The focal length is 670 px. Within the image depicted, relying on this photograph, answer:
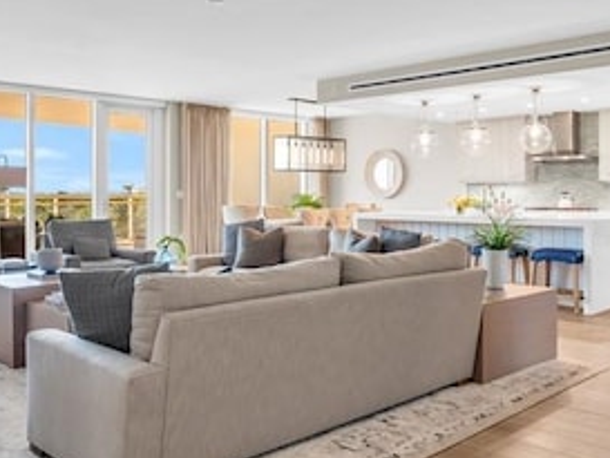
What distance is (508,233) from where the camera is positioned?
15.4ft

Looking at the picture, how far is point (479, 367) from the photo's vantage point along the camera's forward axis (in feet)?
12.8

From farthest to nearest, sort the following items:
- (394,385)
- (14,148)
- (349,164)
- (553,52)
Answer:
(349,164), (14,148), (553,52), (394,385)

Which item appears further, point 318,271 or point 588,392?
point 588,392

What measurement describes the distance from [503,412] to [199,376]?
1717mm

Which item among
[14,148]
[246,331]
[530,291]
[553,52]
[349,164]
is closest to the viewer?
[246,331]

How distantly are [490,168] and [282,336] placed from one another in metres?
7.86

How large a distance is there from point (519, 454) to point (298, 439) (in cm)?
96

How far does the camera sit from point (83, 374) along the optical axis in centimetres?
250

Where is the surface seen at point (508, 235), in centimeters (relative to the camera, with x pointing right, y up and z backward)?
(142, -4, -463)

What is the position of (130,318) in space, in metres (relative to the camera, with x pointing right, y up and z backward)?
(-0.67, -0.34, -2.59)

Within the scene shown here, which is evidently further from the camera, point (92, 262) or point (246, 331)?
point (92, 262)

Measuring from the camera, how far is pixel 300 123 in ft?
39.8

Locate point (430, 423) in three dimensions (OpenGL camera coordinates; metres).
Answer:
(0.60, -0.93, -3.26)

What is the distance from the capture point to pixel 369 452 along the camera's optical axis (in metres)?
2.92

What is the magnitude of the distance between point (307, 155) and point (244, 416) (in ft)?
19.9

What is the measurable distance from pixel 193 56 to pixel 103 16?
1.52 meters

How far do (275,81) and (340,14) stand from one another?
3.07 metres

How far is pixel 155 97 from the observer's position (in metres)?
9.22

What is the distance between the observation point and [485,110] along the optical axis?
914cm

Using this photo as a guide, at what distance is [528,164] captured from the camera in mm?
9618

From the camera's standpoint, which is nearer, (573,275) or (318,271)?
(318,271)

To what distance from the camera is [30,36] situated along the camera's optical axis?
564 centimetres
